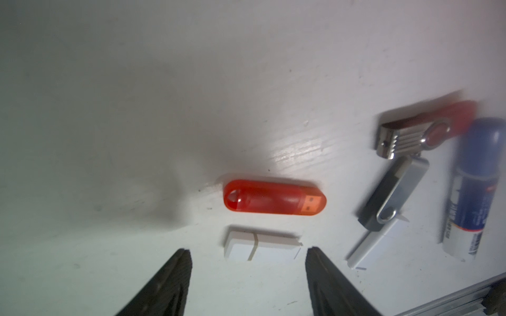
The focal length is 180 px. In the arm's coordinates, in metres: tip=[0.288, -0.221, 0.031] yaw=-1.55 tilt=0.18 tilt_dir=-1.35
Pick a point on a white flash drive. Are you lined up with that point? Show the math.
White flash drive: at (259, 247)
Going straight down, the gripper lands at: (245, 221)
Offset right in the image ~ 0.009 m
Offset up in the image ~ -0.018 m
Image right, in the arm's axes = (cos(yaw), sin(yaw)) = (cos(-1.55), sin(-1.55)) = (0.021, -1.000)
Image up, in the arm's axes = (-sin(yaw), cos(yaw)) = (1.000, 0.021)
Move = offset right * image right + offset up * image up = 0.009 * (0.021, -1.000) + (-0.018) * (1.000, 0.021) = (-0.018, -0.009) m
Goal = tip + move = (0.288, -0.221) + (-0.018, -0.009) = (0.270, -0.230) m
Distance to move = sqrt((-0.018)**2 + (-0.009)**2) = 0.02012 m
Lined up (within 0.02 m)? 0.02012 >= 0.02, so no
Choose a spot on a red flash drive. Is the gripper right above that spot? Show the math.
Red flash drive: at (274, 197)
Going straight down, the gripper lands at: (245, 221)
Offset right in the image ~ 0.015 m
Offset up in the image ~ 0.023 m
Image right, in the arm's axes = (cos(yaw), sin(yaw)) = (cos(-1.55), sin(-1.55)) = (0.021, -1.000)
Image up, in the arm's axes = (-sin(yaw), cos(yaw)) = (1.000, 0.021)
Move = offset right * image right + offset up * image up = 0.015 * (0.021, -1.000) + 0.023 * (1.000, 0.021) = (0.023, -0.015) m
Goal = tip + move = (0.288, -0.221) + (0.023, -0.015) = (0.311, -0.236) m
Distance to move = sqrt(0.023**2 + (-0.015)**2) = 0.027 m
Lined up (within 0.02 m)? 0.027 >= 0.02, so no
